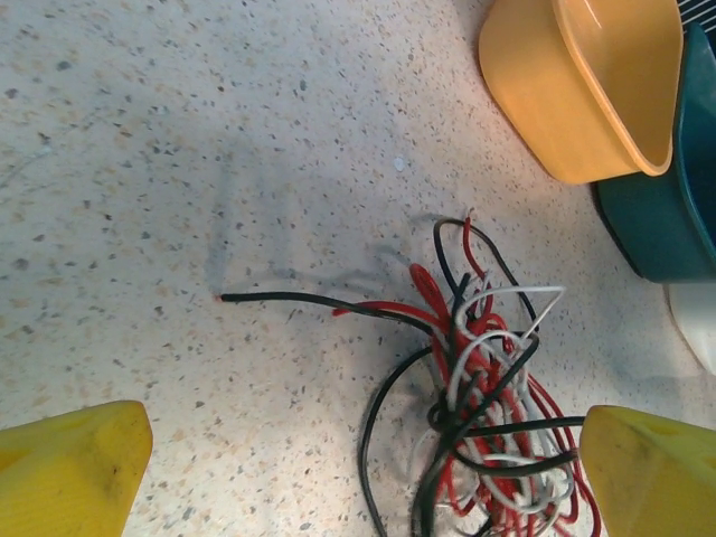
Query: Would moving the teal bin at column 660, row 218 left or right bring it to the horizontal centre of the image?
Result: Left
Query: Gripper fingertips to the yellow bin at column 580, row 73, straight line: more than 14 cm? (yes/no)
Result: Yes
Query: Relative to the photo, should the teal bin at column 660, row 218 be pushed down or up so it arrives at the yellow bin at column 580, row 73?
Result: Up
